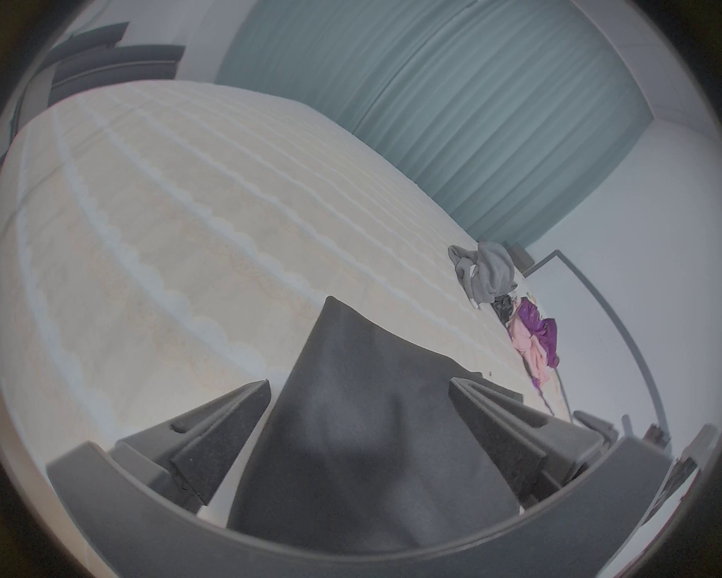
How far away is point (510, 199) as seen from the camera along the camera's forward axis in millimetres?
1205

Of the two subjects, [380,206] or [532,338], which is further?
[532,338]

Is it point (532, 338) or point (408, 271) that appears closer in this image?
point (408, 271)

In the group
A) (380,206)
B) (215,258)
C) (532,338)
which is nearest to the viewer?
(215,258)

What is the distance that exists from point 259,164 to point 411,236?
1.035ft

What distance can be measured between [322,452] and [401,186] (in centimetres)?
83.1

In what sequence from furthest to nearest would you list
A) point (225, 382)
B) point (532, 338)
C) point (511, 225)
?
point (511, 225) > point (532, 338) > point (225, 382)

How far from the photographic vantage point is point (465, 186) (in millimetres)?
1264

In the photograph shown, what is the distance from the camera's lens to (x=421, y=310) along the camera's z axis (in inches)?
9.98

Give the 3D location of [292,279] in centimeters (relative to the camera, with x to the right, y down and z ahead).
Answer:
(-5.8, -0.8, 16.3)

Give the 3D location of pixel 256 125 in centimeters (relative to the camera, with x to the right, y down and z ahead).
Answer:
(-22.2, -34.9, 30.9)

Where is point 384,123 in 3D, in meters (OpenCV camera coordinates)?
(0.171, -1.192, 1.138)

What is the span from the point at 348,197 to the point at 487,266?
1.171 feet

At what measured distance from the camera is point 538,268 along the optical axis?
1.113 meters

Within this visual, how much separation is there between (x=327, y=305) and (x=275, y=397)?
7.9 cm

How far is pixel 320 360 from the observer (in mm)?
122

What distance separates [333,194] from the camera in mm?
301

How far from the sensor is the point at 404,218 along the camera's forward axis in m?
0.455

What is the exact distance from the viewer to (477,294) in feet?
1.281

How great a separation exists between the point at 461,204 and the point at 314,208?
1.505m

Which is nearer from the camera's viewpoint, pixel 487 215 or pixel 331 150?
pixel 331 150

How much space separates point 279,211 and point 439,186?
1486mm

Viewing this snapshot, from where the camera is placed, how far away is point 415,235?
0.422 metres
